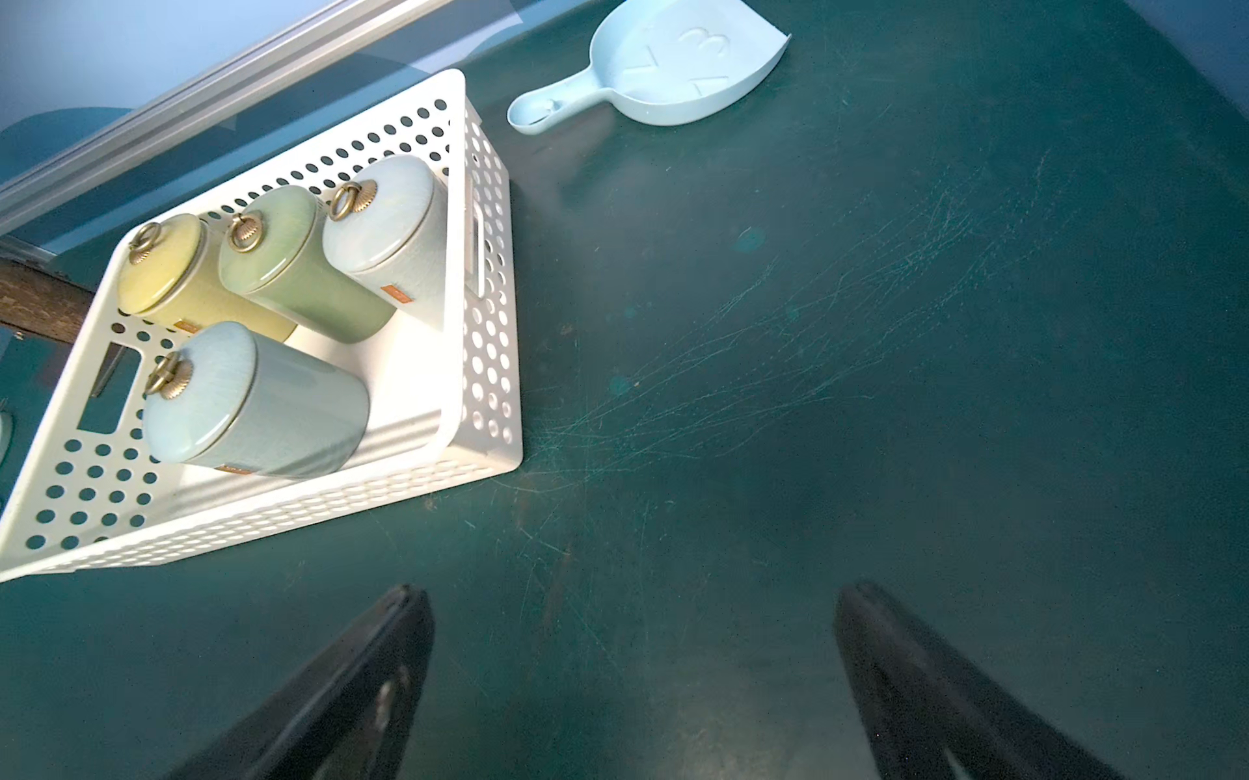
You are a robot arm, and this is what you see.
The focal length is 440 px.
### 10 centimetres: is the pale blue tea canister located at 249,407 wider than that? Return a boolean.
false

### Distance of the green canister located at 275,266 from the lens? Use cm. Spell it out.
twenty-eight centimetres

